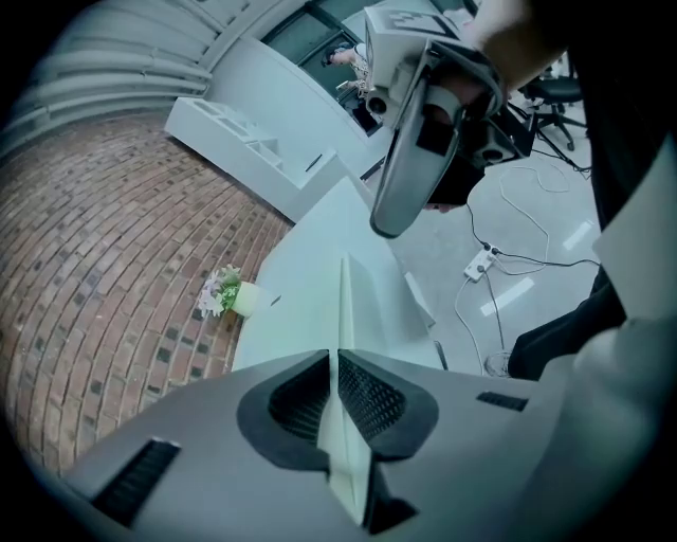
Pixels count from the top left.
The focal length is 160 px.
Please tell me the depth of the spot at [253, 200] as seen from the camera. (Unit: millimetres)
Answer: 1104 mm
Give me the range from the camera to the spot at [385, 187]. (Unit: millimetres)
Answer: 86 mm
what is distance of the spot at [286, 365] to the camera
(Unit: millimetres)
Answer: 81 mm
